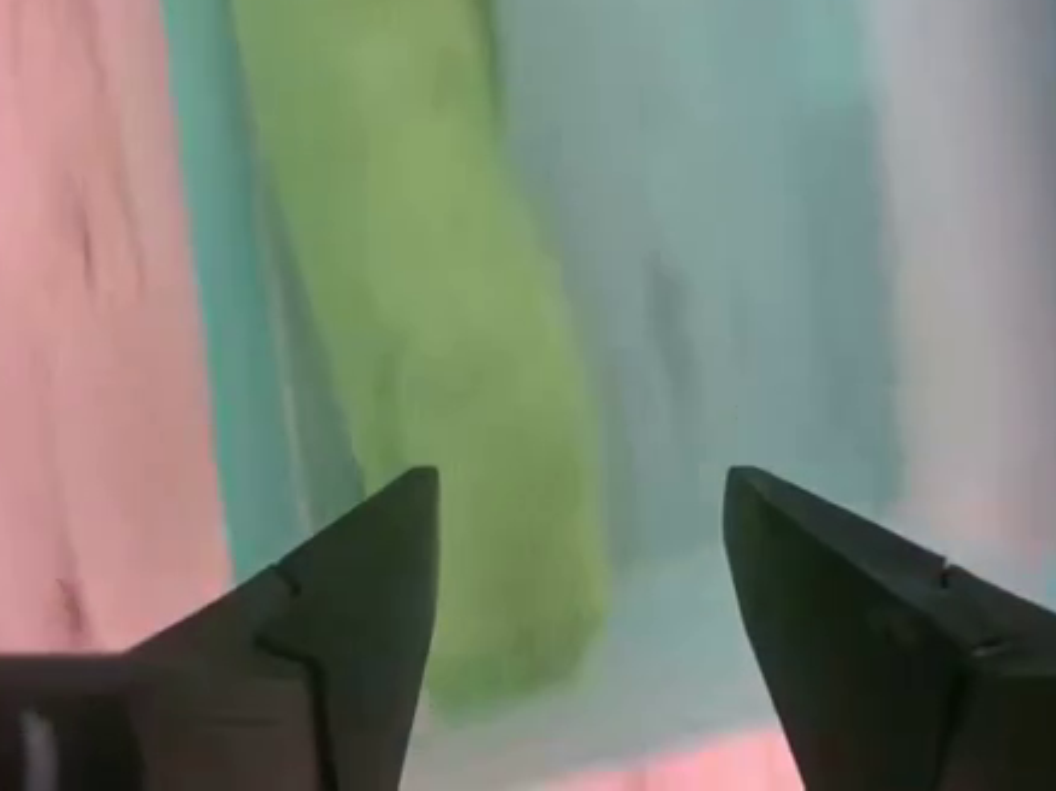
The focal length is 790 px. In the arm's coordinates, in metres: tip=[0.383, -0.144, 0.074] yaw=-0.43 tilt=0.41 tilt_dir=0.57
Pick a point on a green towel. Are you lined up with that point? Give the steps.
Green towel: pixel (427, 271)
Going straight down, the gripper lands at: (470, 429)
Gap right in the picture ≈ -0.014 m
Gap up in the picture ≈ 0.037 m
Picture right, in the arm's axes = (cos(yaw), sin(yaw)) = (cos(-0.43), sin(-0.43)) = (0.909, -0.417)
Picture up, in the arm's axes = (-sin(yaw), cos(yaw)) = (0.417, 0.909)
Move = gap right * picture right + gap up * picture up = -0.014 * (0.909, -0.417) + 0.037 * (0.417, 0.909) = (0.003, 0.039) m
Goal = tip + move = (0.383, -0.144) + (0.003, 0.039) = (0.386, -0.105) m
Distance to move = sqrt(0.003^2 + 0.039^2) = 0.039 m
Lined up (within 0.02 m)? 0.039 >= 0.02, so no
